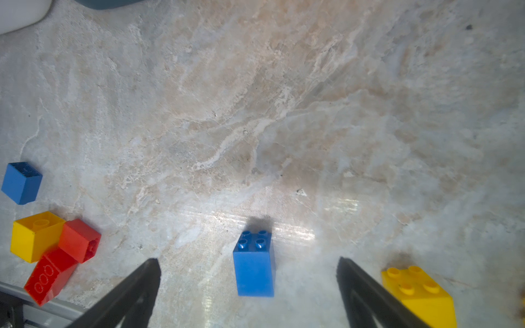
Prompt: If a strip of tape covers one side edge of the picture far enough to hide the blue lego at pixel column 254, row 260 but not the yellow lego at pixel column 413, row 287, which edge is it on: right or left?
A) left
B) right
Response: A

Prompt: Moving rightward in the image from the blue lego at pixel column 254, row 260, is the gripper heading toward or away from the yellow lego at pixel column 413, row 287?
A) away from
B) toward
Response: B

